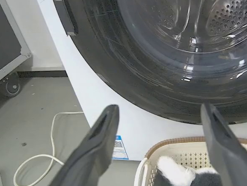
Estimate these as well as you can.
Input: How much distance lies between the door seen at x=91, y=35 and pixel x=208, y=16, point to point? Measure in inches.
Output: 8.4
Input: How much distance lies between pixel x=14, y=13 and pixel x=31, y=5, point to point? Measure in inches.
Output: 4.4
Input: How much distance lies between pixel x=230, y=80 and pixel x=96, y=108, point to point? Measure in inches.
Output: 12.6
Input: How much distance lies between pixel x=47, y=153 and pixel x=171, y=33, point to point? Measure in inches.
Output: 24.9
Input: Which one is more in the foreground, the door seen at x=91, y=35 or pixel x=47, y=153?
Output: door seen at x=91, y=35
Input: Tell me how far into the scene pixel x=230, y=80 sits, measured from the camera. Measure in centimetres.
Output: 35.0
